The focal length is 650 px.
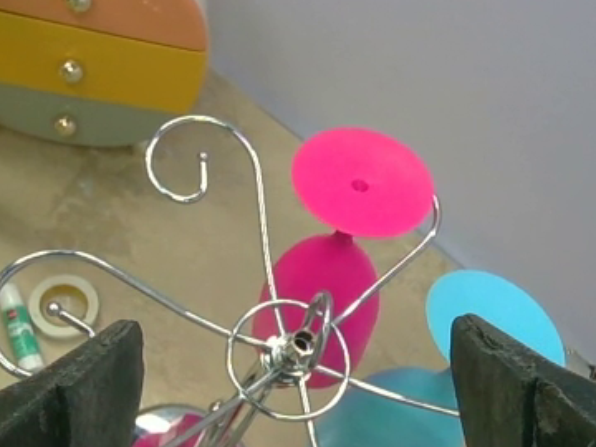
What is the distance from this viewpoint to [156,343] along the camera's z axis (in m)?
0.61

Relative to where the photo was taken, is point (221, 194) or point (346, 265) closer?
point (346, 265)

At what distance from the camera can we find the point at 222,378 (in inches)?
23.98

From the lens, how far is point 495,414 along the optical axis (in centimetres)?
11.8

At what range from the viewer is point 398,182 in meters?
0.34

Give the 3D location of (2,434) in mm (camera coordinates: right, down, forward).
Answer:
(-38, 27, 82)

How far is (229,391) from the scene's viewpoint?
60.5 cm

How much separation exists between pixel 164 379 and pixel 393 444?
0.960 feet

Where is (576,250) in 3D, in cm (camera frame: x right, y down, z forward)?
(30.6, 3.0, 70.6)

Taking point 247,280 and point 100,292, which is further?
point 247,280

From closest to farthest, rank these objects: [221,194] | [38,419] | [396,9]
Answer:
1. [38,419]
2. [396,9]
3. [221,194]

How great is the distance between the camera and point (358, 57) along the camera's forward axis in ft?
2.35

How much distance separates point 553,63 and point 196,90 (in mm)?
332

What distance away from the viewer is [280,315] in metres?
0.30

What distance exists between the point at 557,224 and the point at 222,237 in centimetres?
36.2

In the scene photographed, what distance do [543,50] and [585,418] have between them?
1.902ft

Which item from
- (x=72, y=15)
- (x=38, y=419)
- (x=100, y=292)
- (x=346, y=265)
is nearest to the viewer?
(x=38, y=419)

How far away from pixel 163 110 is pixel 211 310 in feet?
0.65

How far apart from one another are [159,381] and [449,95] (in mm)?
408

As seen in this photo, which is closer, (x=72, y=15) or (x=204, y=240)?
(x=72, y=15)

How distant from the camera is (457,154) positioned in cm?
71.9

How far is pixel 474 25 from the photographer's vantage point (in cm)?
62.5

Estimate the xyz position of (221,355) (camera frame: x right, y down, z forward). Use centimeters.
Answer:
(-7.4, 12.7, 62.1)
